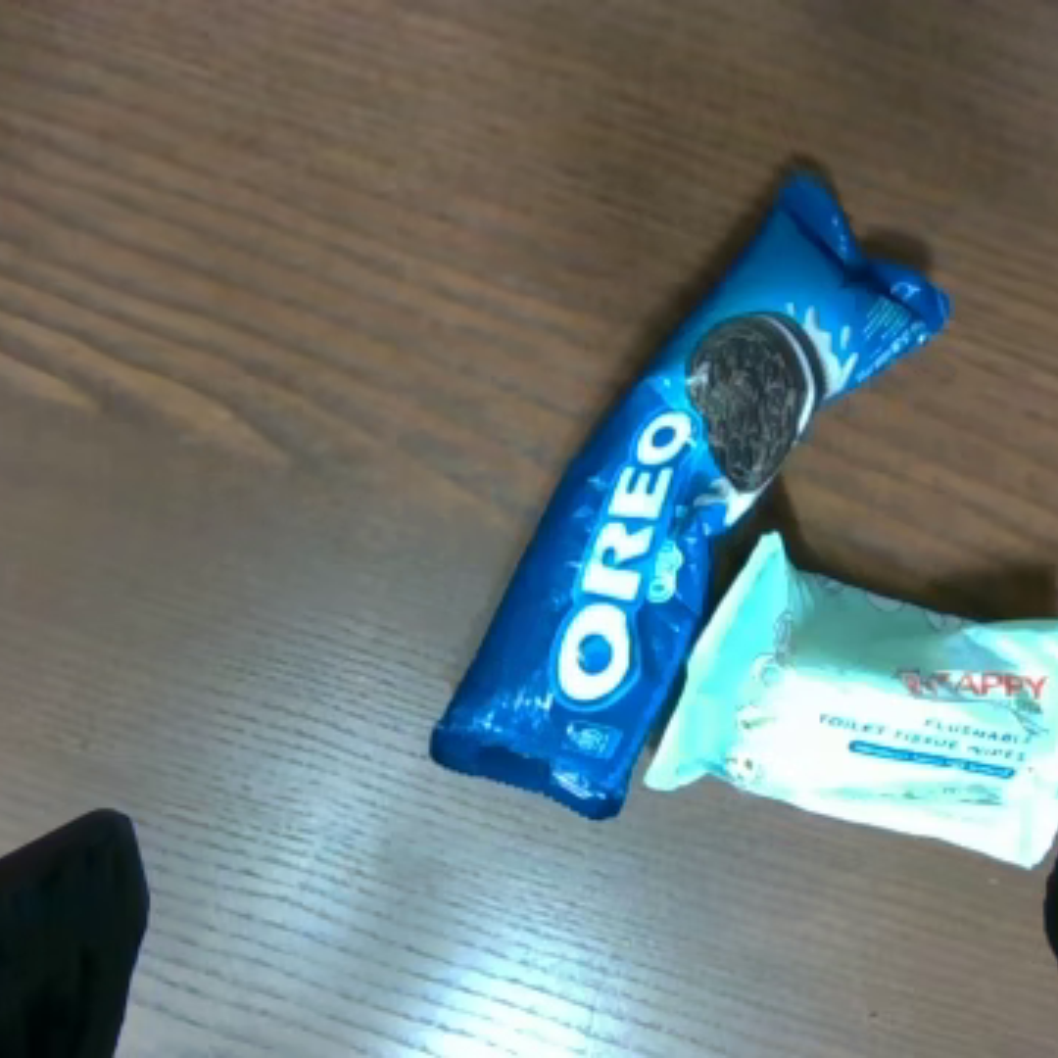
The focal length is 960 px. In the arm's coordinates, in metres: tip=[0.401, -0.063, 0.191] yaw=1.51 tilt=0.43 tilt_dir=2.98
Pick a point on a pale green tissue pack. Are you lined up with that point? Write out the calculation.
Pale green tissue pack: at (889, 715)
Going straight down, the gripper lands at: (561, 632)
Offset right in the picture ≈ 0.089 m
Offset up in the picture ≈ -0.021 m
Picture right, in the arm's axes = (cos(yaw), sin(yaw)) = (cos(1.51), sin(1.51)) = (0.061, 0.998)
Picture up, in the arm's axes = (-sin(yaw), cos(yaw)) = (-0.998, 0.061)
Move = offset right × picture right + offset up × picture up = 0.089 × (0.061, 0.998) + (-0.021) × (-0.998, 0.061) = (0.026, 0.088) m
New position = tip + move = (0.401, -0.063) + (0.026, 0.088) = (0.427, 0.025) m
Length of the move = √(0.026² + 0.088²) = 0.092 m
Lined up (within 0.02 m)? 0.092 ≥ 0.02, so no
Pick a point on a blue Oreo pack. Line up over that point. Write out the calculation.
Blue Oreo pack: at (815, 312)
Going straight down, the gripper lands at: (561, 632)
Offset right in the picture ≈ 0.069 m
Offset up in the picture ≈ 0.089 m
Picture right, in the arm's axes = (cos(yaw), sin(yaw)) = (cos(1.51), sin(1.51)) = (0.061, 0.998)
Picture up, in the arm's axes = (-sin(yaw), cos(yaw)) = (-0.998, 0.061)
Move = offset right × picture right + offset up × picture up = 0.069 × (0.061, 0.998) + 0.089 × (-0.998, 0.061) = (-0.085, 0.074) m
New position = tip + move = (0.401, -0.063) + (-0.085, 0.074) = (0.316, 0.011) m
Length of the move = √((-0.085)² + 0.074²) = 0.113 m
Lined up to begin with (within 0.02 m)? 0.113 ≥ 0.02, so no
